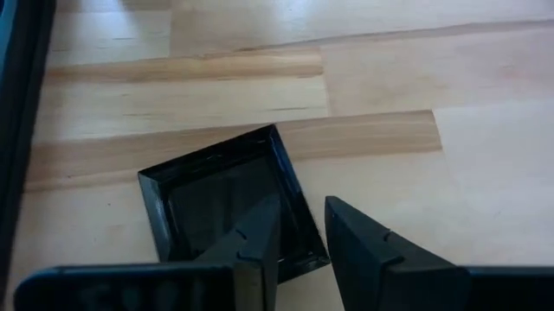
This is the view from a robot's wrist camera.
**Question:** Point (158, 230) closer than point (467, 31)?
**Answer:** Yes

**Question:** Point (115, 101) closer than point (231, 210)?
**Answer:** No

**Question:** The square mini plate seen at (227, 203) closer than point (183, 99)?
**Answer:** Yes

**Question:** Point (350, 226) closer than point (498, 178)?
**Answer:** Yes

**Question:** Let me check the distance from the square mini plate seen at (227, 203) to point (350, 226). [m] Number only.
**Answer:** 0.061

